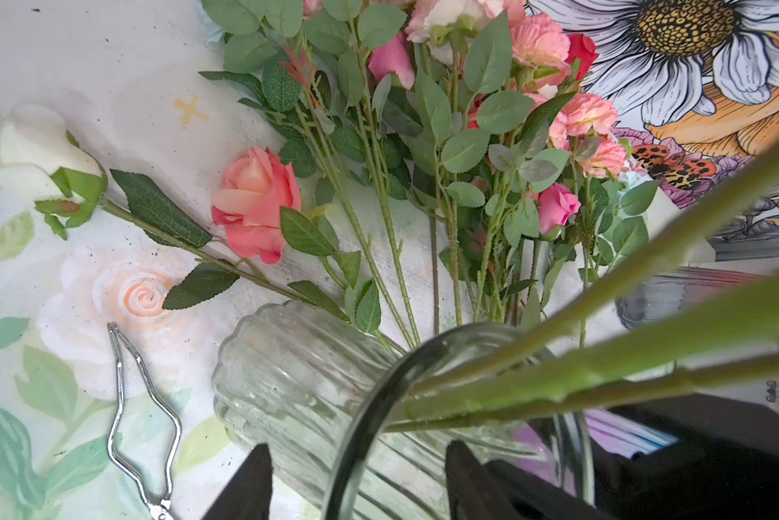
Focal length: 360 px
Which of the gripper's sides, left or right, faces the salmon rose at [256, 203] from the wrist camera's view?
left
From the camera's view, which way would the salmon rose at [256, 203] have to be slid to move it toward the gripper, right or left?
right
Should the gripper head left in the camera's view if it wants to get sideways closer to the white rose at [30, 150]?
yes
